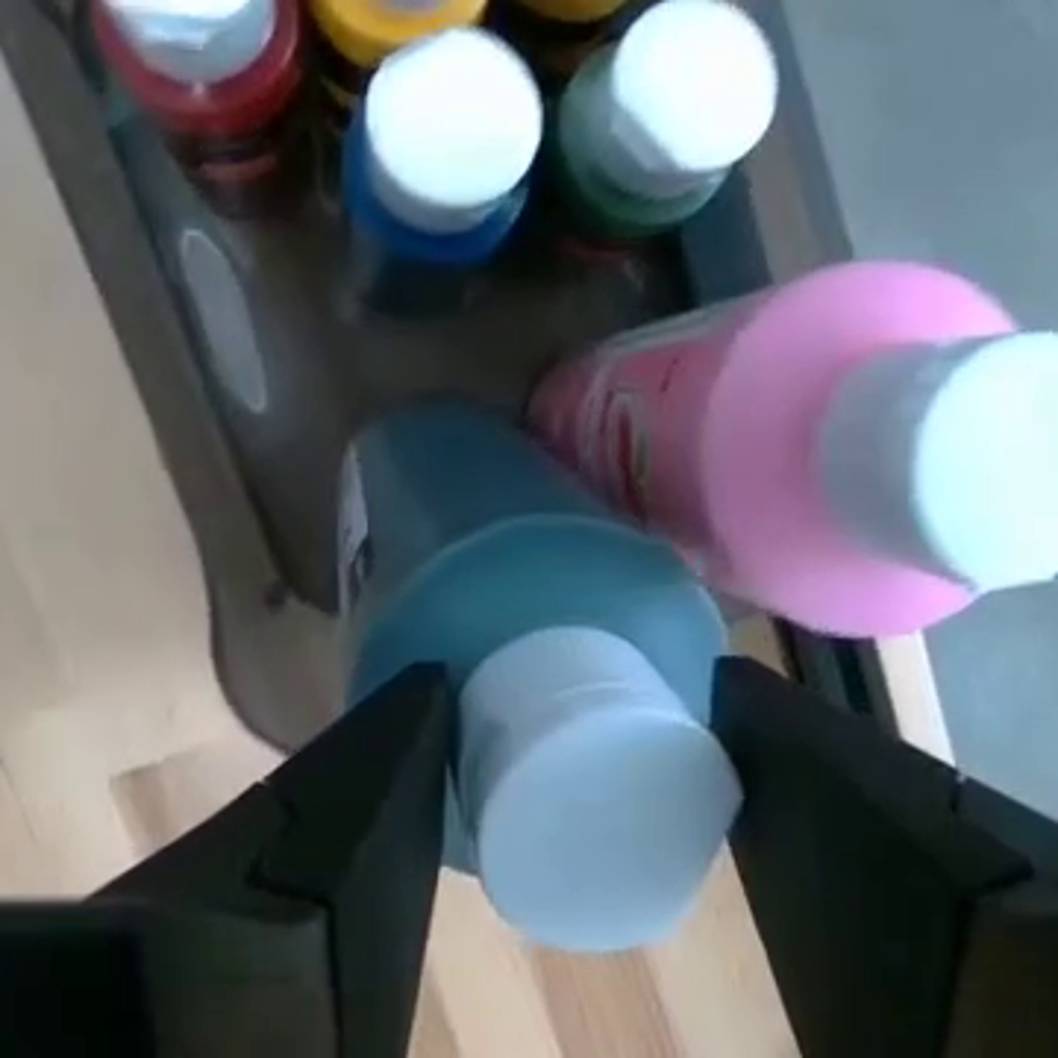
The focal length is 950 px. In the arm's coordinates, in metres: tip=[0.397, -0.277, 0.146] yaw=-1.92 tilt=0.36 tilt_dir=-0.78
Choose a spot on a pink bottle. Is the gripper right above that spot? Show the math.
Pink bottle: pixel (880, 454)
Going straight down, the gripper lands at: (596, 696)
Gap right in the image ≈ 0.029 m
Gap up in the image ≈ 0.028 m
Image right, in the arm's axes = (cos(yaw), sin(yaw)) = (cos(-1.92), sin(-1.92)) = (-0.342, -0.940)
Image up, in the arm's axes = (-sin(yaw), cos(yaw)) = (0.940, -0.342)
Move = gap right · image right + gap up · image up = 0.029 · (-0.342, -0.940) + 0.028 · (0.940, -0.342) = (0.016, -0.037) m
New position = tip + move = (0.397, -0.277) + (0.016, -0.037) = (0.413, -0.314) m
Distance to move = √(0.016² + (-0.037)²) = 0.040 m
Lined up (within 0.02 m)? 0.040 ≥ 0.02, so no
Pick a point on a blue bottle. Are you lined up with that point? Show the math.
Blue bottle: pixel (506, 586)
Going straight down, the gripper lands at: (596, 696)
Gap right in the image ≈ -0.010 m
Gap up in the image ≈ 0.012 m
Image right, in the arm's axes = (cos(yaw), sin(yaw)) = (cos(-1.92), sin(-1.92)) = (-0.342, -0.940)
Image up, in the arm's axes = (-sin(yaw), cos(yaw)) = (0.940, -0.342)
Move = gap right · image right + gap up · image up = -0.010 · (-0.342, -0.940) + 0.012 · (0.940, -0.342) = (0.015, 0.005) m
New position = tip + move = (0.397, -0.277) + (0.015, 0.005) = (0.412, -0.272) m
Distance to move = √(0.015² + 0.005²) = 0.016 m
Lined up (within 0.02 m)? 0.016 < 0.02, so yes
